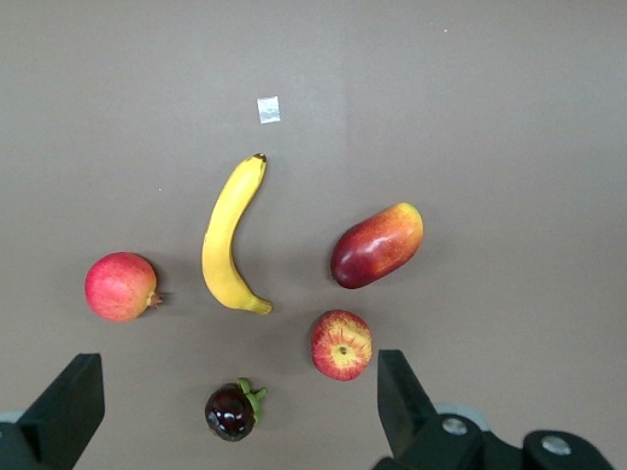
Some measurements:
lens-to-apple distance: 50.6 centimetres
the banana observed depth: 53.6 centimetres
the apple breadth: 6.6 centimetres
